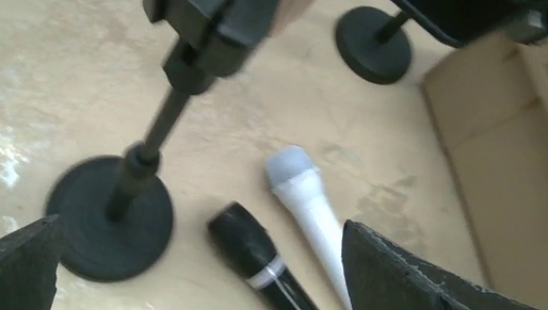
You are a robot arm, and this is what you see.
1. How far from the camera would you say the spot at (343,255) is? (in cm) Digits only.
14.7
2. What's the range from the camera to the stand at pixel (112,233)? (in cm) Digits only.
37.1
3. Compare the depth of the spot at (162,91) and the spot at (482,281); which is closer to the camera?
spot at (162,91)
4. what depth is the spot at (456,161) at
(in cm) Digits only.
56.1
